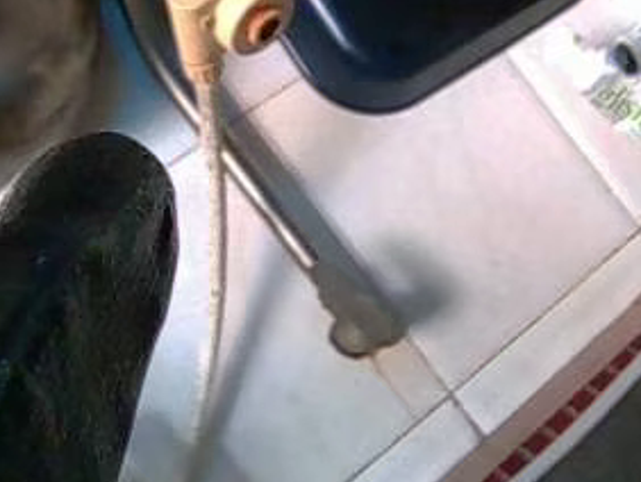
between the spot at pixel (307, 455) and the spot at pixel (28, 126) which is further from camera
Reply in plain English.
The spot at pixel (307, 455), it's more distant.

Kindly provide the distance between the spot at pixel (314, 314) and the spot at pixel (635, 173). Measure in millimeters. Reply in plain English.
roughly 261 millimeters

Under 300 millimeters from the camera, the spot at pixel (635, 173)? Reply YES or NO.
NO

